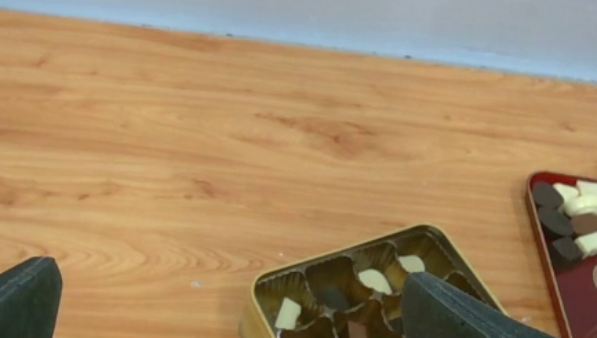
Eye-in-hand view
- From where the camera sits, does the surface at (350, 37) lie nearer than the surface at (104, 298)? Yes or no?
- no
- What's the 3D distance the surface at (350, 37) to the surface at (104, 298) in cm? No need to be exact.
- about 46cm
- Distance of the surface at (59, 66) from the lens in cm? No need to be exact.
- about 64cm
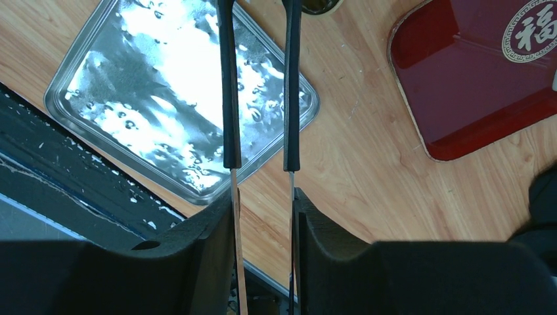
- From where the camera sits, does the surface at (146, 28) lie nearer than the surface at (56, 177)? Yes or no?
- yes
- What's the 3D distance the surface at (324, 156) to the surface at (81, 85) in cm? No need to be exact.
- about 24cm
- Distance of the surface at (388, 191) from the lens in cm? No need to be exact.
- about 34cm
